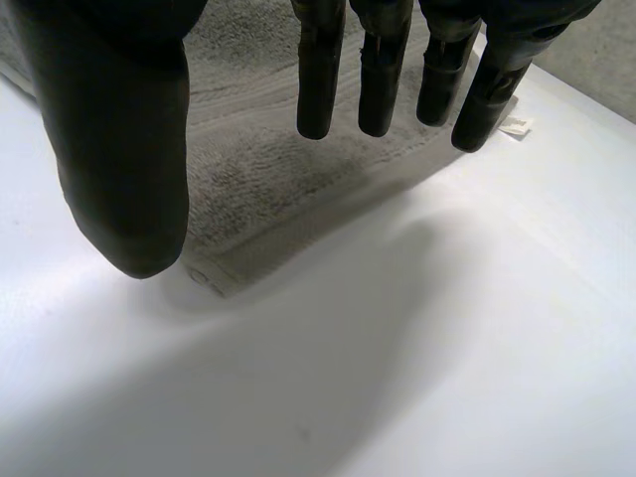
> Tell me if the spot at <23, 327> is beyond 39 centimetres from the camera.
No.
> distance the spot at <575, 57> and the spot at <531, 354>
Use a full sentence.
As the crow flies, the spot at <575, 57> to the spot at <531, 354> is 58.3 centimetres.
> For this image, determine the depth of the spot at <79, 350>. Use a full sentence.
The spot at <79, 350> has a depth from the camera of 21.1 centimetres.
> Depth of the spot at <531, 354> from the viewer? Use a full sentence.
The range from the camera to the spot at <531, 354> is 26.8 centimetres.
